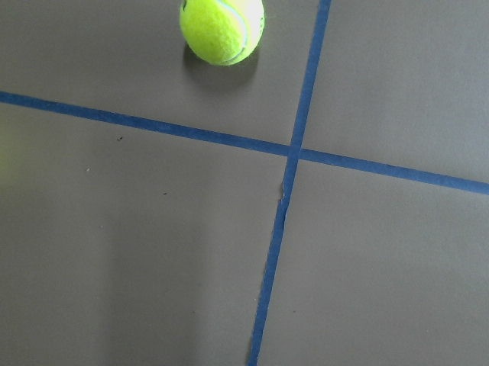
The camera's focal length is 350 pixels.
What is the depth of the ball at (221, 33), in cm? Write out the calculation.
Physical size ≈ 6.2 cm
Endpoints: (182, 33), (262, 33)
Size in pixels = 262 − 182 = 80 px
Distance from the camera = focal length × physical size ÷ size in pixels = 350 × 6.2 ÷ 80 = 27.1 cm
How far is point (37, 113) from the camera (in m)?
0.33
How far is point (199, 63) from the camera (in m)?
0.32
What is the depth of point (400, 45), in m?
0.32
